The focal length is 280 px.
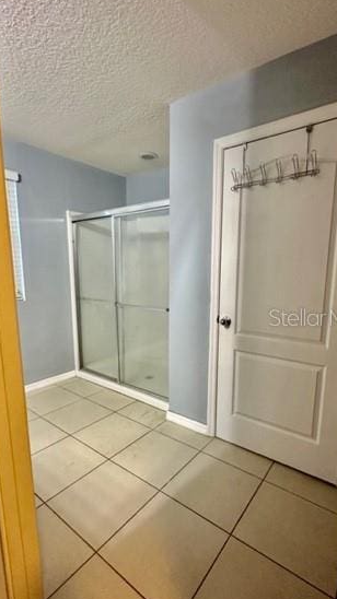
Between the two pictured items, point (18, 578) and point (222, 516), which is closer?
point (18, 578)

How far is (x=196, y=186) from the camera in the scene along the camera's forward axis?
77.0 inches

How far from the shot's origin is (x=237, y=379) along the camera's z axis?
188 cm

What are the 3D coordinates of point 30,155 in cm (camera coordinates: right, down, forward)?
(-131, -136, 283)

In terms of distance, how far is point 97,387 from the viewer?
3.01 m

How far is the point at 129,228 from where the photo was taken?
287 centimetres

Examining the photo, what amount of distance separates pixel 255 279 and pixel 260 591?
57.7 inches

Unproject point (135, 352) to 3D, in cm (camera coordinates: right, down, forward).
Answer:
(-35, 58, 301)

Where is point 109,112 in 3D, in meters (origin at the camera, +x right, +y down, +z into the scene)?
(-0.43, -1.36, 2.18)

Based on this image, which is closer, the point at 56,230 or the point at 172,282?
the point at 172,282

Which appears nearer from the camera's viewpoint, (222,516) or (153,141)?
(222,516)

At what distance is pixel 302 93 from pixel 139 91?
100 centimetres

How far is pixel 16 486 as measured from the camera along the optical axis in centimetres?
72

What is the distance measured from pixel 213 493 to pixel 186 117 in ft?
7.72

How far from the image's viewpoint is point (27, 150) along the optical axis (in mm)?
2809

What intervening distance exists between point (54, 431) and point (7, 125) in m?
2.47

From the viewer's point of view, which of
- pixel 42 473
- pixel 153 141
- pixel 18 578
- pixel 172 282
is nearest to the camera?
pixel 18 578

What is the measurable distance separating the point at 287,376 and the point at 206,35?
6.06 feet

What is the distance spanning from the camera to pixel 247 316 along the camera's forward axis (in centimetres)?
180

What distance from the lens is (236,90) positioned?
5.75 feet

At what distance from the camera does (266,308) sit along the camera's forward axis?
172 cm

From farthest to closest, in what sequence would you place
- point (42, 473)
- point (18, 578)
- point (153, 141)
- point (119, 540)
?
point (153, 141)
point (42, 473)
point (119, 540)
point (18, 578)

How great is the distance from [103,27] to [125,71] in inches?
11.9
